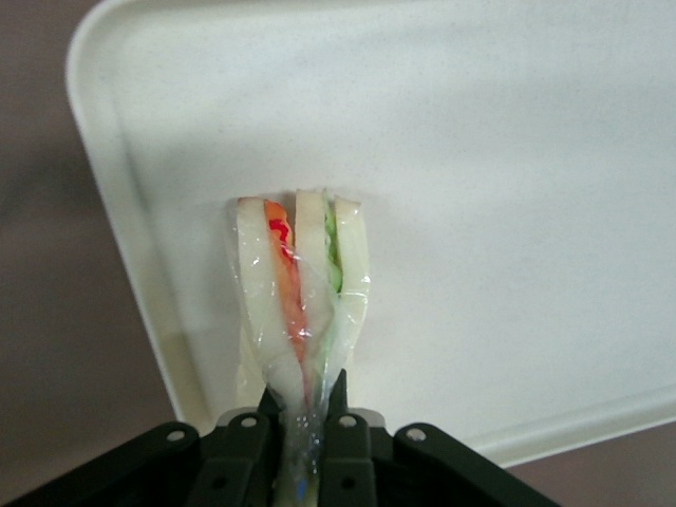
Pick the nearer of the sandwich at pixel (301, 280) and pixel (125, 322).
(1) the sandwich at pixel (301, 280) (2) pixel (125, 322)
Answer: 1
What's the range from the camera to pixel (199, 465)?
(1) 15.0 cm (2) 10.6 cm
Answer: 2
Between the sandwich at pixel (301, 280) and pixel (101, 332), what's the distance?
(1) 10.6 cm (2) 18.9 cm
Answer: 1
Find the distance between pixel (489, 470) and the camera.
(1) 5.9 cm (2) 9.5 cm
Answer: 2
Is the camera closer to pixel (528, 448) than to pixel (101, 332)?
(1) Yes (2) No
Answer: 2
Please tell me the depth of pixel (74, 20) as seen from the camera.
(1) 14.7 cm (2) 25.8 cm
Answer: 1
